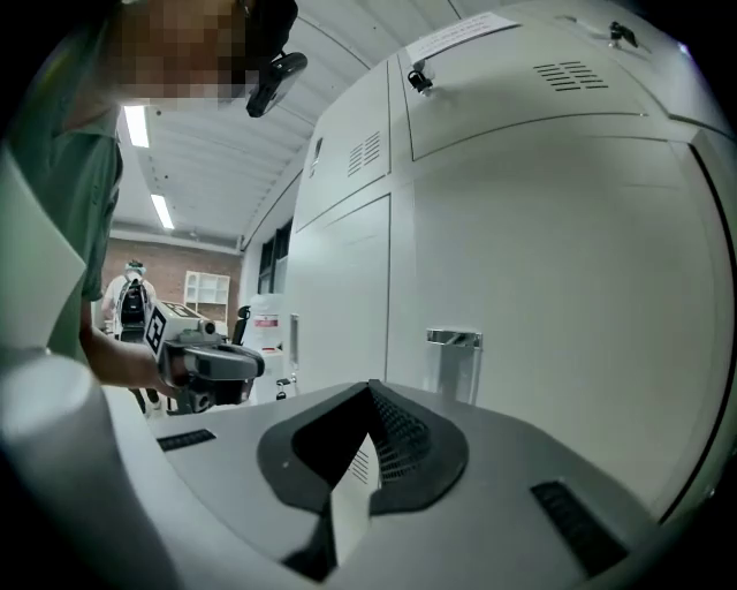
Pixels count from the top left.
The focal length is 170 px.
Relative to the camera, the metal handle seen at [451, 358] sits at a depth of 124 millimetres.
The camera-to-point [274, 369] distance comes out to 1275 millimetres.
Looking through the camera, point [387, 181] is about 183 millimetres away.
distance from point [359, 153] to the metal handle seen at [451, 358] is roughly 300 millimetres
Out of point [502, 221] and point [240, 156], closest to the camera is point [502, 221].
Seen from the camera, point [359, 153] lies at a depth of 226 millimetres.
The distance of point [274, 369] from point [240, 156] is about 2254 millimetres.
